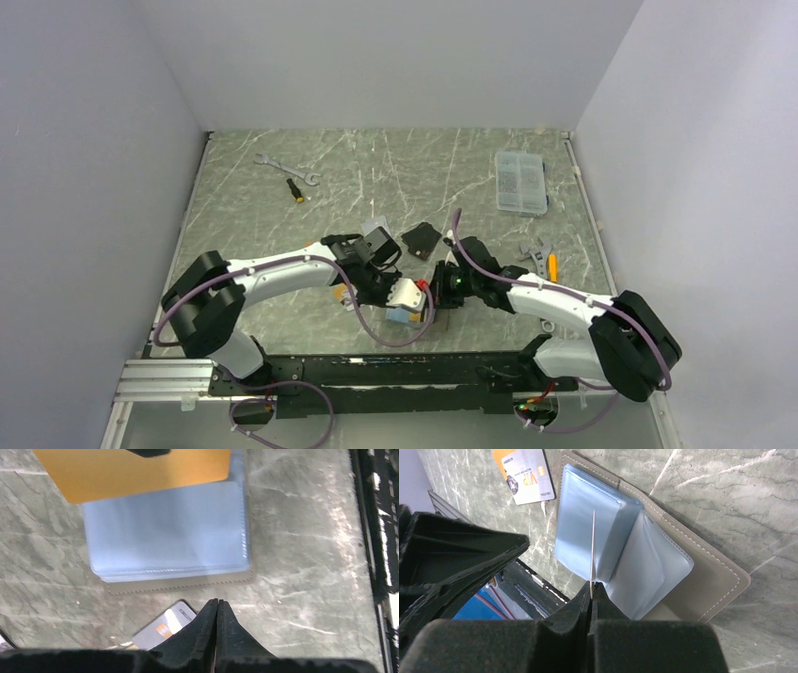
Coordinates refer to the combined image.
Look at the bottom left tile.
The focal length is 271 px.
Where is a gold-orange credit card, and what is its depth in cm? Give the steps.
Position in the image: (146, 467)
Edges: (41, 463), (229, 463)
Apparent span = 229 - 41 = 188 px
Actual span ~ 8.5 cm
Depth = focal length * actual span / apparent span = 271 * 8.5 / 188 = 12.3 cm
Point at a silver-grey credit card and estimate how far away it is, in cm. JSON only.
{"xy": [164, 624], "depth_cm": 20.1}
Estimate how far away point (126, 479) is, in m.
0.130
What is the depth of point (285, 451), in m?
0.159
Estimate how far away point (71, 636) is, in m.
0.208
